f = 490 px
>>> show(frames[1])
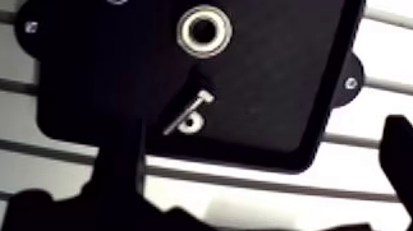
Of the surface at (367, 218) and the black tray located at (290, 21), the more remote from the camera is the surface at (367, 218).
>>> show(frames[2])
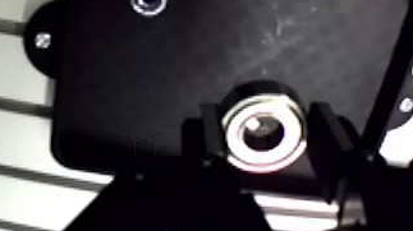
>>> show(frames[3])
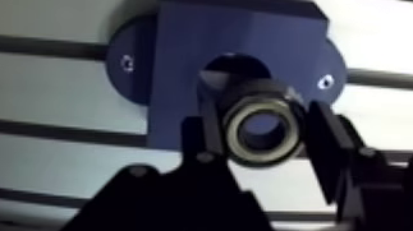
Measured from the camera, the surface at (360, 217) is 0.111 metres away.
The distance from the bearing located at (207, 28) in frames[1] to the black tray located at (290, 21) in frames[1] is 0.056 metres.
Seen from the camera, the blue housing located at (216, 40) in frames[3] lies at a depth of 0.210 metres.
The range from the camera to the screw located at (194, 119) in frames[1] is 0.341 metres.
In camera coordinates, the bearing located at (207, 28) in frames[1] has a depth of 0.312 metres.
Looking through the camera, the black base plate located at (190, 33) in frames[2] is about 0.262 metres away.
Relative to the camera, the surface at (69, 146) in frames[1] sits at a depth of 0.353 metres.
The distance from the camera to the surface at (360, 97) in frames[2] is 0.292 metres.
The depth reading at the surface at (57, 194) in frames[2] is 0.315 metres.
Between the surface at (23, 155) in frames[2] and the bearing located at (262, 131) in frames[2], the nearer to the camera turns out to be the bearing located at (262, 131) in frames[2].
